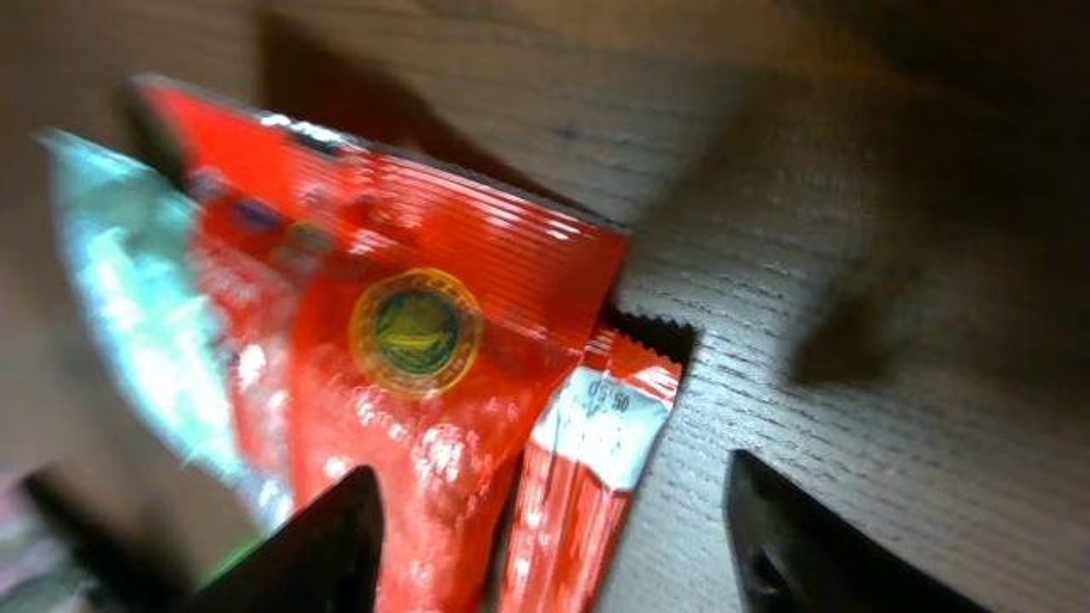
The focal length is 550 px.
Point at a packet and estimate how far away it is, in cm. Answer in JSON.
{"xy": [603, 419], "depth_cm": 12.1}
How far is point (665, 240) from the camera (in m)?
0.106
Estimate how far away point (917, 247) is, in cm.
8.6
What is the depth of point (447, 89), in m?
0.119
